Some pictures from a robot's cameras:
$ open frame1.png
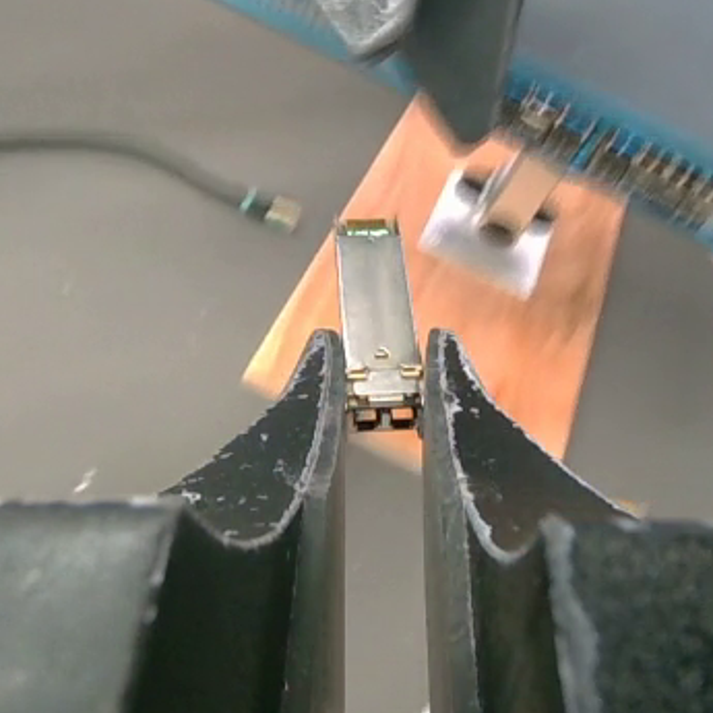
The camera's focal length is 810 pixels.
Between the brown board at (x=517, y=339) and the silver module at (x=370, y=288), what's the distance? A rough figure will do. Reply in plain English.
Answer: The actual distance between the brown board at (x=517, y=339) and the silver module at (x=370, y=288) is close to 48 centimeters.
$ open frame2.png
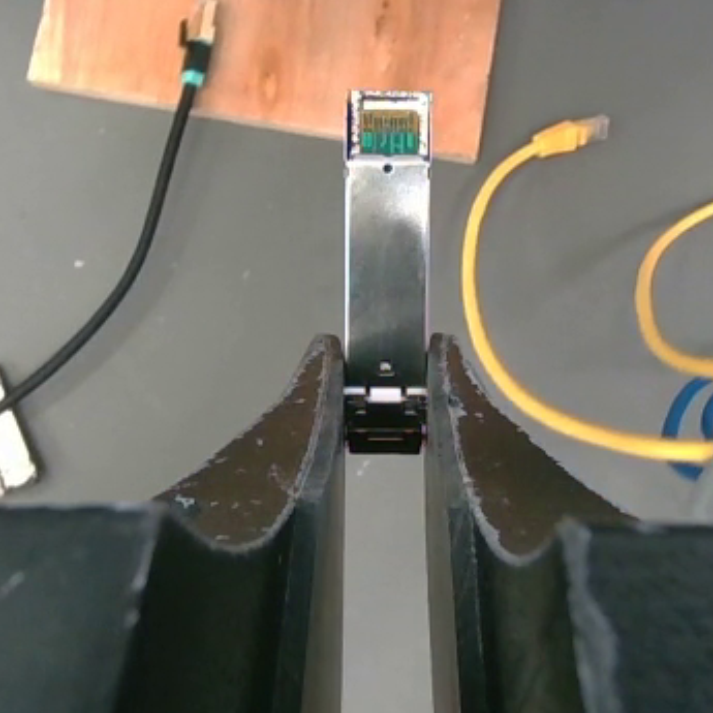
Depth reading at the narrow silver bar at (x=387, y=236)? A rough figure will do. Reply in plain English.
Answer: The image puts the narrow silver bar at (x=387, y=236) at a depth of 12 centimeters.
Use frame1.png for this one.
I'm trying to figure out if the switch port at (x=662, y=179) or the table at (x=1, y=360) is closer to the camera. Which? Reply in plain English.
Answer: Of the switch port at (x=662, y=179) and the table at (x=1, y=360), nearest the camera position is the switch port.
